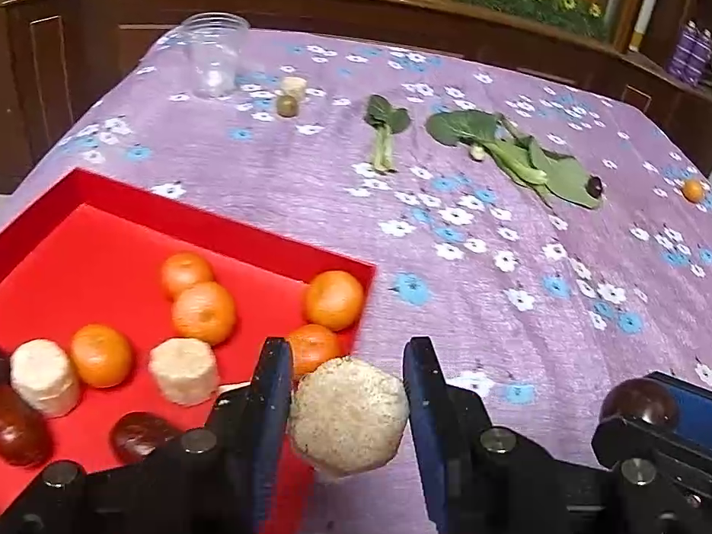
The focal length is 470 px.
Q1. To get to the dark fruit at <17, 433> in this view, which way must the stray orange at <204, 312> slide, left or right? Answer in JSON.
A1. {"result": "left"}

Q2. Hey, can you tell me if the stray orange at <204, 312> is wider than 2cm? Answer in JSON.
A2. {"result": true}

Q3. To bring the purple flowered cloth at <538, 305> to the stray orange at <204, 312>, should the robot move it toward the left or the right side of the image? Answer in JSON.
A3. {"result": "left"}

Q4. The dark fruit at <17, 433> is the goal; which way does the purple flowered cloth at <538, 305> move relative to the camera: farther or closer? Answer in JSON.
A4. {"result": "closer"}

